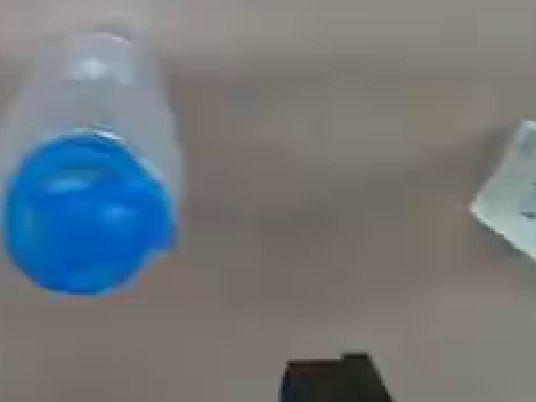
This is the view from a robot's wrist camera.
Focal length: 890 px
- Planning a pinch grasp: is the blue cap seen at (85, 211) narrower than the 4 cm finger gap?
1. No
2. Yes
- 1
